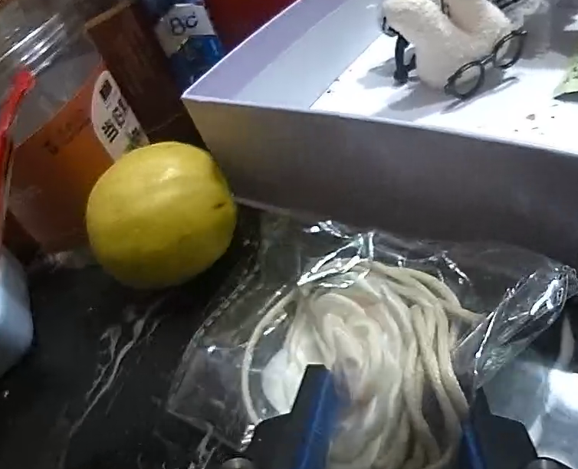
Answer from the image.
**Question:** Find the depth of the spot at pixel column 107, row 14. [cm] Digits only.
**Answer:** 21.1

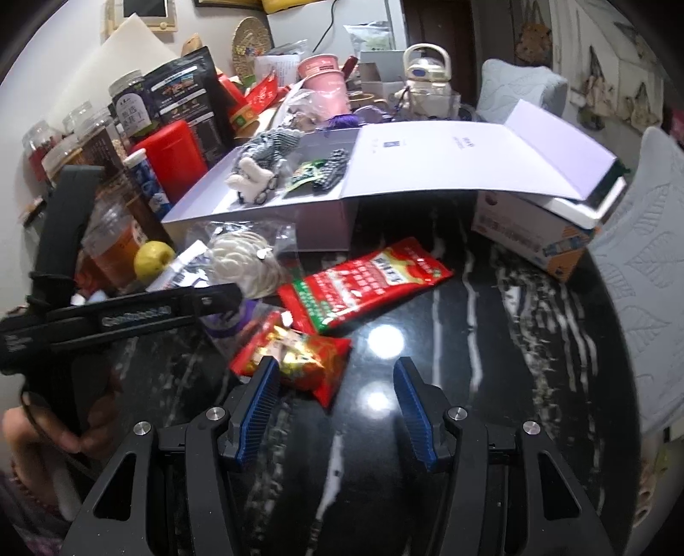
**Question:** Find the depth of the spot at pixel column 340, row 314. [cm] Digits only.
**Answer:** 19.3

